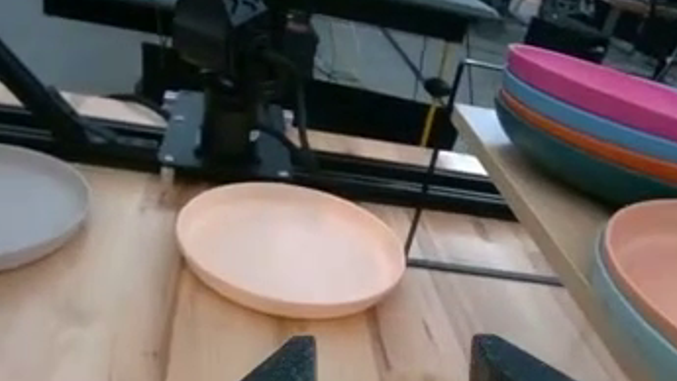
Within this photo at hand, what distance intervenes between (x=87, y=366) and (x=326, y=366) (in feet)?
0.48

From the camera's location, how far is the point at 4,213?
1.604 feet

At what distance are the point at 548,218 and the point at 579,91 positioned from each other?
0.239 ft

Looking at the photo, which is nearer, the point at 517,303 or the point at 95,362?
the point at 95,362

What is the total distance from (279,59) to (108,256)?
0.23 m

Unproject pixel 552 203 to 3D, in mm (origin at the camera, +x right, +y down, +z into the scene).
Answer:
(116, 7, 346)

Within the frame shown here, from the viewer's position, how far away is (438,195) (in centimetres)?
65.7

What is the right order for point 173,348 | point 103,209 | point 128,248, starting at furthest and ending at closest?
point 103,209, point 128,248, point 173,348

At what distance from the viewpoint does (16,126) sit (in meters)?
0.59

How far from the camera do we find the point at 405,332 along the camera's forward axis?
1.499 feet

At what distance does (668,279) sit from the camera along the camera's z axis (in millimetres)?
266

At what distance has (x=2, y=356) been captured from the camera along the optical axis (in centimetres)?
35.5

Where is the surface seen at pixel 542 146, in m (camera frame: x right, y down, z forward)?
(0.115, -0.024, 0.360)

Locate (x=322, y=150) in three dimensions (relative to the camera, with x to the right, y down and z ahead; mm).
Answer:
(-17, -42, 698)

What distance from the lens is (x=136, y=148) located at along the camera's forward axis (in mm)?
597

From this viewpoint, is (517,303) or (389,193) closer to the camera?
(517,303)

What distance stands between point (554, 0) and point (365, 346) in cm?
456.1

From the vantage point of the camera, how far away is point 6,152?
55.5cm

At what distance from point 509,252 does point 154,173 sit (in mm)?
344

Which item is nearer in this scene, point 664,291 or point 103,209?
point 664,291

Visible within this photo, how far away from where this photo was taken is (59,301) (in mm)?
410

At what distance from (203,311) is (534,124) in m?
0.24

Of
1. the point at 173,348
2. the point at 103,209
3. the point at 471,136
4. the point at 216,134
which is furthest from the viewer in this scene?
the point at 216,134
